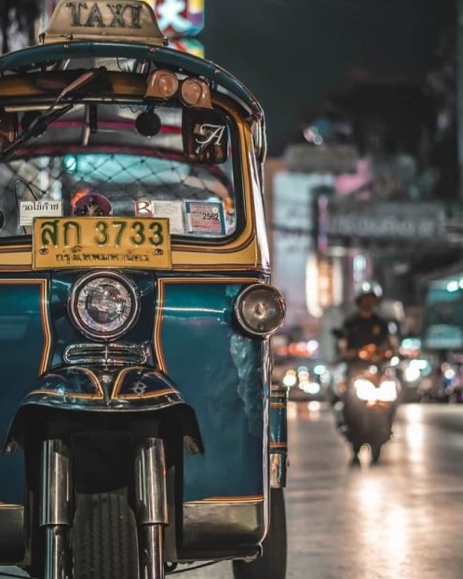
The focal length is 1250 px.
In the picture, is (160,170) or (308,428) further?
(308,428)

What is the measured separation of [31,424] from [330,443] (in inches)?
617

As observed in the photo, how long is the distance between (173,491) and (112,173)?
1997 mm

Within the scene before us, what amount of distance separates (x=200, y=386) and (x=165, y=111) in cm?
160

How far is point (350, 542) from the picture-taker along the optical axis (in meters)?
9.01

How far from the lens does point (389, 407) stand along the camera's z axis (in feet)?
49.9

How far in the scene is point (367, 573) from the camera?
7701mm

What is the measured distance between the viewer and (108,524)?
457 cm

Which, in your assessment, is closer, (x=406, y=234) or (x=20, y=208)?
(x=20, y=208)

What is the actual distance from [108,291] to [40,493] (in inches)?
33.7

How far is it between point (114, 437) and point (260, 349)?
32.7 inches

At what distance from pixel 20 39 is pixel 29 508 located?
23028 millimetres

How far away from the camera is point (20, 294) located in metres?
5.17

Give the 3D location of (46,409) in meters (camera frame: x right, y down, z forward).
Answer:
(-0.71, 0.46, 4.78)

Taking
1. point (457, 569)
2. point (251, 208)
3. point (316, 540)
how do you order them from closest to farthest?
point (251, 208) → point (457, 569) → point (316, 540)

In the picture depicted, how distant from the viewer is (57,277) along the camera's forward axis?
17.1ft

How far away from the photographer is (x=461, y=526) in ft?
31.8

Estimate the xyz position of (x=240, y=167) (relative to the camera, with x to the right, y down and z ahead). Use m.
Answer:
(0.04, -0.57, 5.79)

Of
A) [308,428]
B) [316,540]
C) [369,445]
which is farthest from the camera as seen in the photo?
[308,428]

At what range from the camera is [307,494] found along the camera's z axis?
12229 mm

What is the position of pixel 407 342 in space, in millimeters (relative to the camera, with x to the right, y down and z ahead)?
(8061, 2407, 57314)

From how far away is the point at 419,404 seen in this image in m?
44.8
